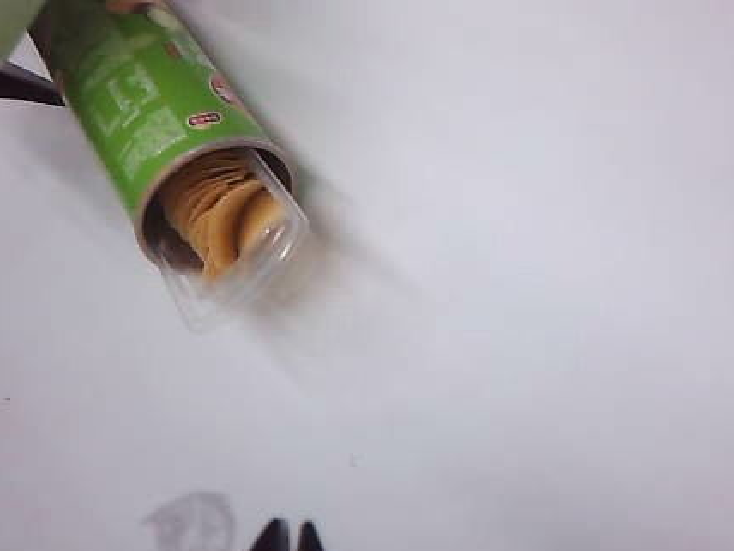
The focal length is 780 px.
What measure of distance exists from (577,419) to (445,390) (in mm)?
48

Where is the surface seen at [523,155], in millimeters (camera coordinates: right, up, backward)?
(61, 47, -302)

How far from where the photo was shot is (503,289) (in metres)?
0.287

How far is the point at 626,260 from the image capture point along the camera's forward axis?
27.0 cm

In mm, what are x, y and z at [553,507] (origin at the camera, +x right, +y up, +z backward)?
(59, -74, -255)

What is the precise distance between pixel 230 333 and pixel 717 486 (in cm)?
19.4

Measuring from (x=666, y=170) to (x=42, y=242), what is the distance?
0.312 metres

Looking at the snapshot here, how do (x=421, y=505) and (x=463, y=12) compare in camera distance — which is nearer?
(x=421, y=505)

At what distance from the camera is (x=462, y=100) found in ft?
1.062

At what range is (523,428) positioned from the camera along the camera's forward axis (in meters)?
0.267

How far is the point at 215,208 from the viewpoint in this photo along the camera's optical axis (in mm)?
289

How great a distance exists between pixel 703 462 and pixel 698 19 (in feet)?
0.522

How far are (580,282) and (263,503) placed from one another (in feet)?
0.475

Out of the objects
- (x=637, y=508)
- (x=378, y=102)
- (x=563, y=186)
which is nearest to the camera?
(x=637, y=508)

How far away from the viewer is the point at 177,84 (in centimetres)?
31.5

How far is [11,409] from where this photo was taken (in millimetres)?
382

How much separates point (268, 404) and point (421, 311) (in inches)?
2.87

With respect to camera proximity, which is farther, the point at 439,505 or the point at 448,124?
the point at 448,124

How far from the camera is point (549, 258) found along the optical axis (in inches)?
11.14

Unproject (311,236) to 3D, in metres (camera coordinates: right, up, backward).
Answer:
(-0.024, 0.017, -0.336)

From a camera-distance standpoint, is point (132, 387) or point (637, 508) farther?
point (132, 387)

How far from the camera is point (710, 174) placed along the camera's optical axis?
26.6cm

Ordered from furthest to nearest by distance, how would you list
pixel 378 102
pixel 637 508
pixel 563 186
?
pixel 378 102, pixel 563 186, pixel 637 508
